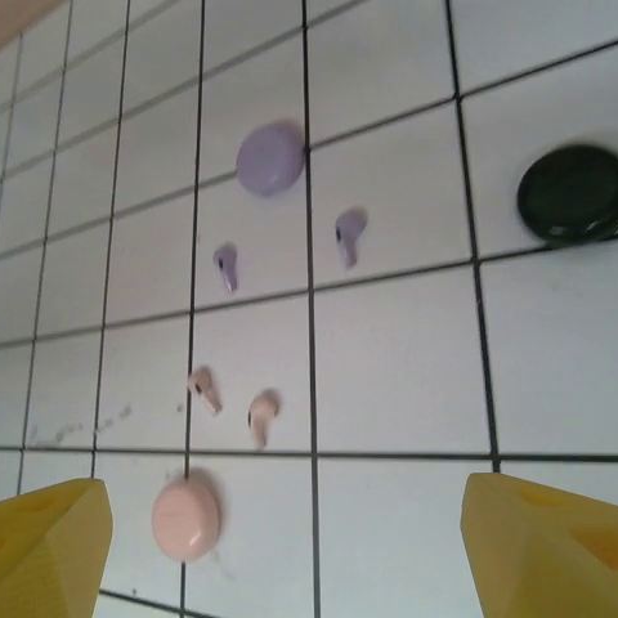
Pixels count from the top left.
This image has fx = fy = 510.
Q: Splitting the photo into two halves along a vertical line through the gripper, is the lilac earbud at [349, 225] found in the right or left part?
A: right
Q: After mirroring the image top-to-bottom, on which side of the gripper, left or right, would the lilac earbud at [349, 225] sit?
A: right
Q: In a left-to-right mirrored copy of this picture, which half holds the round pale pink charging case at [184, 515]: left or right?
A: right
